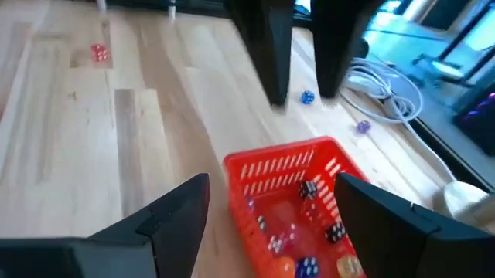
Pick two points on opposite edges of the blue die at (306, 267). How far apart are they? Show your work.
True span ~ 1.7 cm
Edge pixels: (296, 267), (318, 267)
Apparent span = 318 - 296 = 22 px
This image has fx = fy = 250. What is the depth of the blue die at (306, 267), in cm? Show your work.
Distance = focal length * true span / apparent span = 250 * 1.7 / 22 = 19.3 cm
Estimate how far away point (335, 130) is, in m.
0.339
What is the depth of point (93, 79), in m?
0.278
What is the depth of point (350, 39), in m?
0.149
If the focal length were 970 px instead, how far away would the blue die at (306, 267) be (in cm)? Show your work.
Distance = focal length * true span / apparent span = 970 * 1.7 / 22 = 75.0 cm
